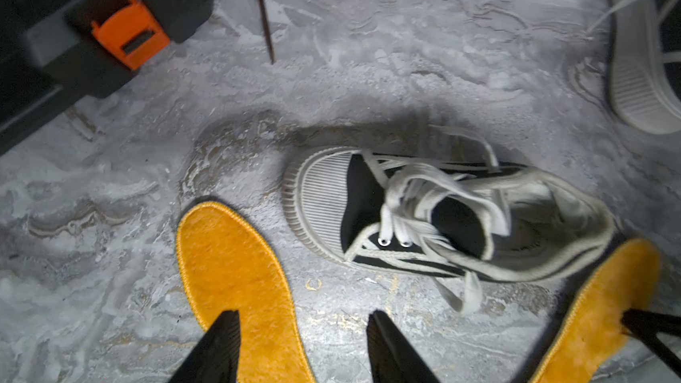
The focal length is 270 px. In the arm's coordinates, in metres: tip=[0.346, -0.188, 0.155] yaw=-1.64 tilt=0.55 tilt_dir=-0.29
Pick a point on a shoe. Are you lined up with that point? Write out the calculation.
Shoe: pixel (491, 220)
Going straight down, the gripper lands at: (283, 249)
Offset right in the image ≈ 0.111 m
Offset up in the image ≈ 0.032 m
Image right, in the arm's axes = (cos(yaw), sin(yaw)) = (cos(-1.64), sin(-1.64)) = (-0.069, -0.998)
Image up, in the arm's axes = (-sin(yaw), cos(yaw)) = (0.998, -0.069)
Move = offset right * image right + offset up * image up = 0.111 * (-0.069, -0.998) + 0.032 * (0.998, -0.069) = (0.024, -0.113) m
New position = tip + move = (0.346, -0.188) + (0.024, -0.113) = (0.370, -0.301) m
Length of the move = sqrt(0.024^2 + (-0.113)^2) = 0.116 m
Lined up (within 0.02 m)? 0.116 >= 0.02, so no
